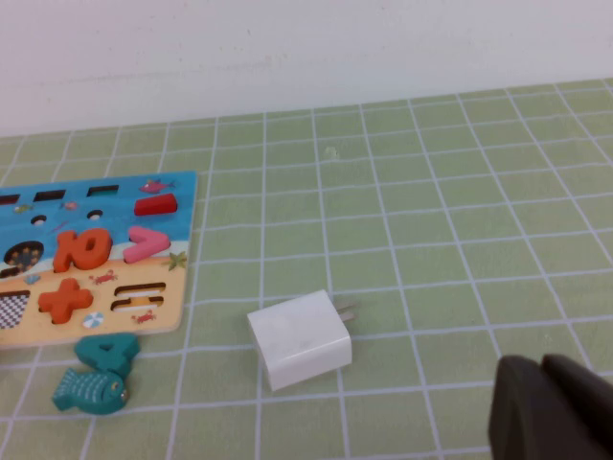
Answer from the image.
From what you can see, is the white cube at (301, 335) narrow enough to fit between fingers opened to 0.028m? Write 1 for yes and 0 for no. 0
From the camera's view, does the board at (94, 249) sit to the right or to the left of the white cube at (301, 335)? left
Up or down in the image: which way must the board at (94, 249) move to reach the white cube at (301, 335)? down
